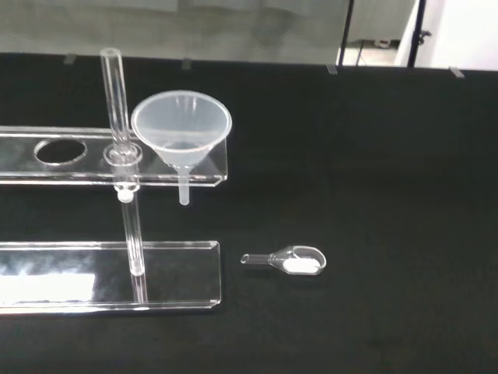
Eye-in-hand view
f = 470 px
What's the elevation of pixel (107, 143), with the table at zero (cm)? Its height is 18.5 centimeters.
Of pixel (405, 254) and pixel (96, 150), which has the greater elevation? It's pixel (96, 150).
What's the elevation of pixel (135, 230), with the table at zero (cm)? Its height is 7.7 centimeters.
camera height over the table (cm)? The camera is at 46.4 centimeters.
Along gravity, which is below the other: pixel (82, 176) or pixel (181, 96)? Pixel (82, 176) is lower.
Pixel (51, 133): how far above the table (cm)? Its height is 18.2 centimeters.
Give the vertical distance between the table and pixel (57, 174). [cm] It's 18.2 centimeters up.
